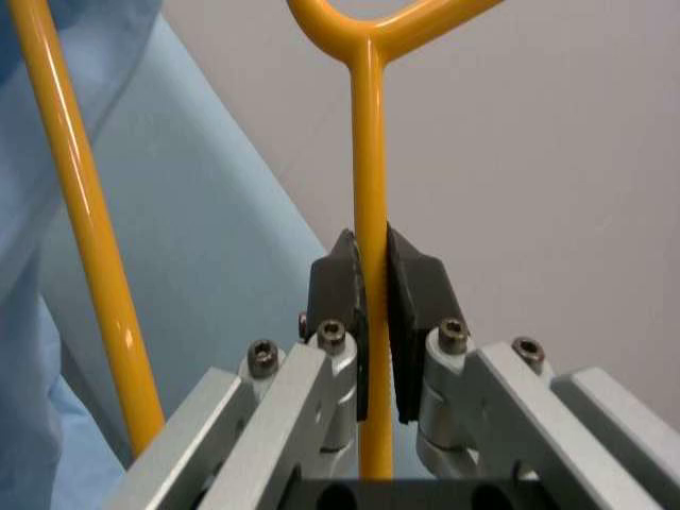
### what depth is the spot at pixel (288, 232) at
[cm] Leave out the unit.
55.5

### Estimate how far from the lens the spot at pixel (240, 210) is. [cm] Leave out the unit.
54.6

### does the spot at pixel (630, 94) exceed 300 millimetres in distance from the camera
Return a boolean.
true

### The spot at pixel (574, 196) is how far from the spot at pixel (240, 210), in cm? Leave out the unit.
53.0

